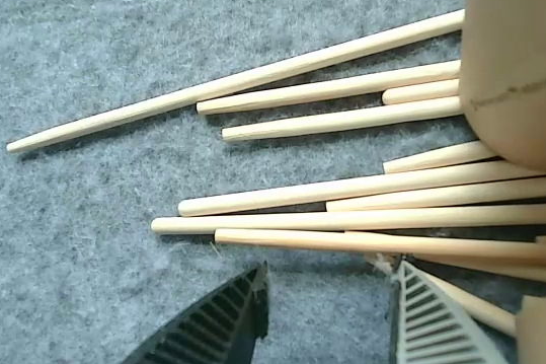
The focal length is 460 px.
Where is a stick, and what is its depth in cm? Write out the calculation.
Pixel: (490, 170)
Endpoints: (178, 208), (521, 167)
Apparent size = sqrt((521 - 178)^2 + (208 - 167)^2) = 345 px
Actual size ≈ 10.4 cm
Distance from the camera = focal length * actual size / apparent size = 460 * 10.4 / 345 = 13.9 cm
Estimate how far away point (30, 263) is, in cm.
16.4
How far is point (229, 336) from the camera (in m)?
0.10
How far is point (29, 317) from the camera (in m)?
0.16
